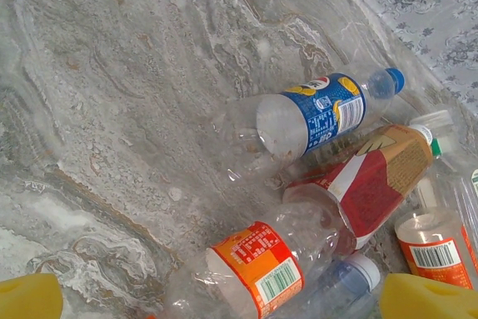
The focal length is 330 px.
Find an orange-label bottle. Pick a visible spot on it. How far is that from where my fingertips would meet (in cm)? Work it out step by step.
Where the fingertips would meet: pixel (220, 292), depth ≈ 9.3 cm
Orange-label bottle: pixel (255, 252), depth ≈ 21.5 cm
Forward = object depth - fingertip depth = 21.5 - 9.3 = 12.2 cm
Right of the fingertips ≈ 2.5 cm
Down from the fingertips ≈ 2.0 cm
Total distance = √(forward² + right² + down²) = √(12.2² + 2.5² + 2.0²) = 12.6 cm
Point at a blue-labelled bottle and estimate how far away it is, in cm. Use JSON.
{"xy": [266, 131], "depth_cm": 22.7}
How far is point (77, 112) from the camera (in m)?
0.231
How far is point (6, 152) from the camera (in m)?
0.207
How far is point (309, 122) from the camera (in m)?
0.246
